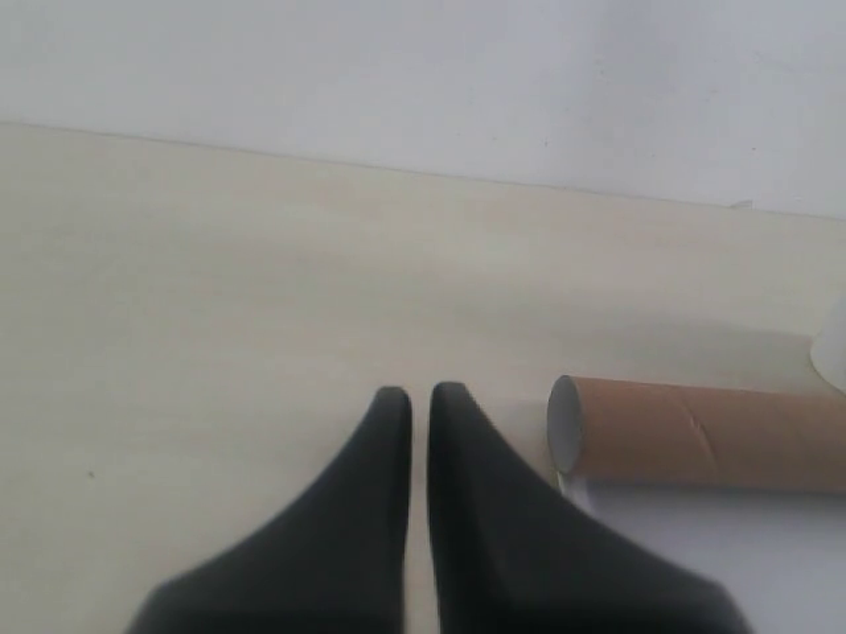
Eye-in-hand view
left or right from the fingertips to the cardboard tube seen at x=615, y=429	right
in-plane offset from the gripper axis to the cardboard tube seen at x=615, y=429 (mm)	right by 94 and down by 106
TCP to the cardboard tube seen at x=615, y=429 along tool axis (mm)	176
